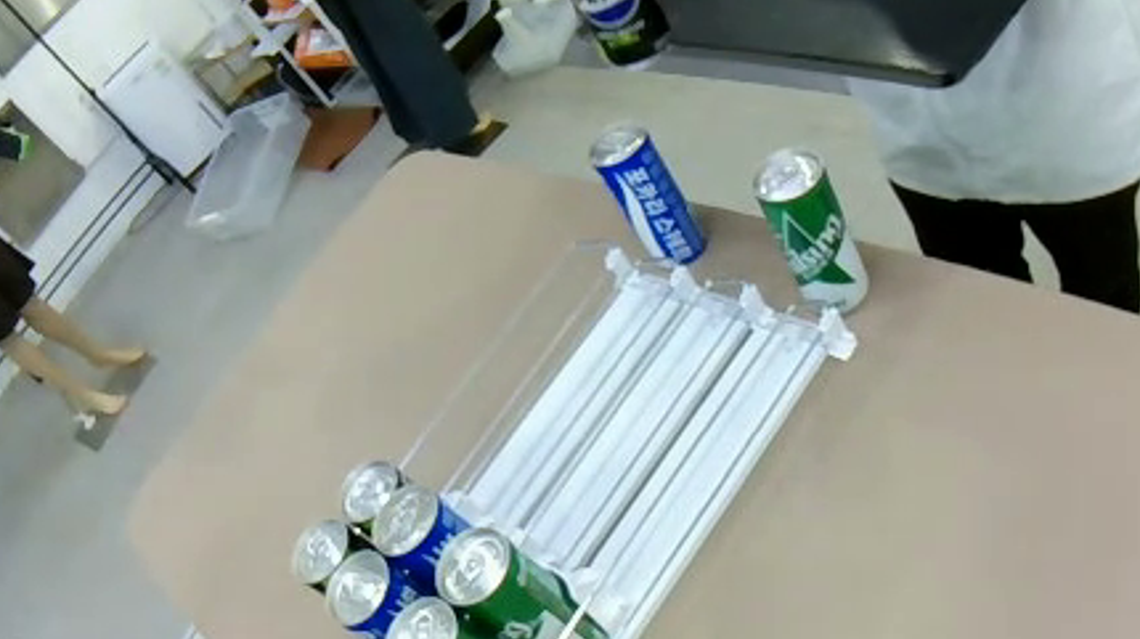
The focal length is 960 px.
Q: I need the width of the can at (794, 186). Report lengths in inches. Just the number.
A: 1.9
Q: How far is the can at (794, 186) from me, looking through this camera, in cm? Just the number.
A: 62.9
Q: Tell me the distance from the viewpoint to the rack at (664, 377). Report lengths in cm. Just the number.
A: 75.7
